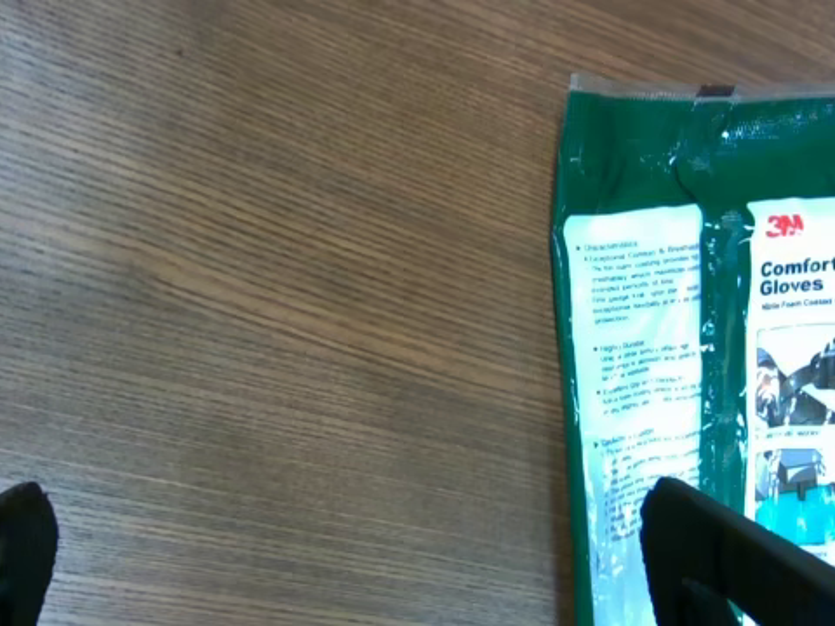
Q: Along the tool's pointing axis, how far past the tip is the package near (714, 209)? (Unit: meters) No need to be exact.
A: approximately 0.13 meters
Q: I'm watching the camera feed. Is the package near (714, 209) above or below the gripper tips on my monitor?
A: above
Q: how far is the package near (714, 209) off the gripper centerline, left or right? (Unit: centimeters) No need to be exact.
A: right 13 centimeters
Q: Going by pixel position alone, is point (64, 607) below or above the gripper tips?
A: below
